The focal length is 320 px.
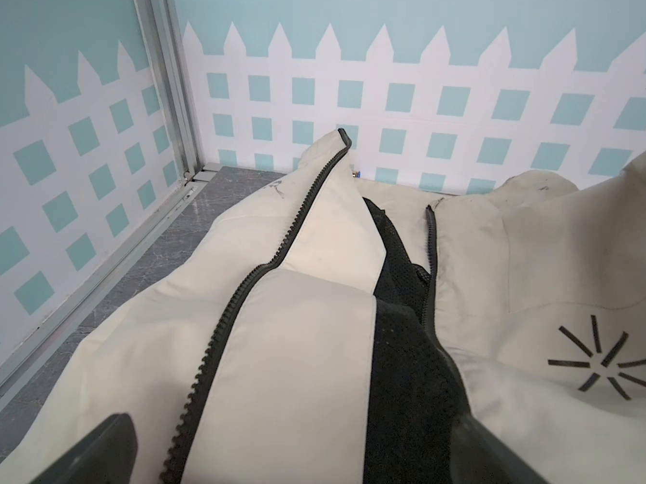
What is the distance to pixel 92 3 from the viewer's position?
308 millimetres

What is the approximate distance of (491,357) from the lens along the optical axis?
0.208m

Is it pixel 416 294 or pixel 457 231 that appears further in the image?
pixel 457 231

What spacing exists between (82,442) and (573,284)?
10.09 inches

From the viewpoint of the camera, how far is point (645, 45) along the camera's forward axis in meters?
0.348

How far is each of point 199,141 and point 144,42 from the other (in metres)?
0.132

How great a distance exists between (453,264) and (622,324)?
104 millimetres

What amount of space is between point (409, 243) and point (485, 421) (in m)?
0.185

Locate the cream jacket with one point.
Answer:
(298,321)

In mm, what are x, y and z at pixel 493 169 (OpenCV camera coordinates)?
(207, -84, 430)

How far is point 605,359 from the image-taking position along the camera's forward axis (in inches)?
7.63

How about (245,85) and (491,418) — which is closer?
(491,418)

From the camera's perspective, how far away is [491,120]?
401mm

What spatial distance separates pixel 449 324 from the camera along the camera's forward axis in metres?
0.236

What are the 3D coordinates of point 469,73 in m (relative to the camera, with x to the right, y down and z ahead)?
(0.157, -0.172, 0.379)

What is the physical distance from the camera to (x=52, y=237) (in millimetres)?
293

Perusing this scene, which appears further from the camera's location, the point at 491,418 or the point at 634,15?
the point at 634,15

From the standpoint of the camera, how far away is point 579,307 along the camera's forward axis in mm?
209
